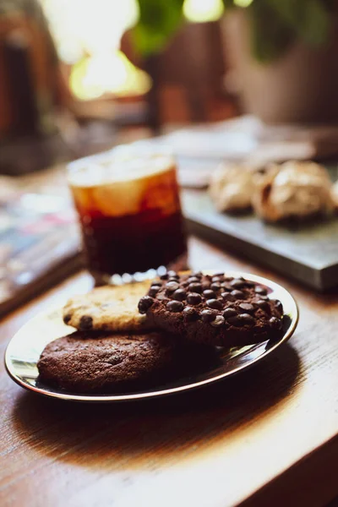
Operator: distance camera the white ceramic plate
Robot: 46 cm
Operator: What's the camera's distance to the iced coffee glass?
Robot: 62 cm
Operator: How distant is the pale golden cookie located at 108,308 from the iced coffee glass located at 129,214?
Robot: 13 cm
Operator: what is distance between the white ceramic plate located at 205,375 and the chocolate chip cookie located at 213,309
Robot: 4 cm
Operator: How far off is the chocolate chip cookie located at 213,309 from whoever took this picture?
Robot: 47 cm
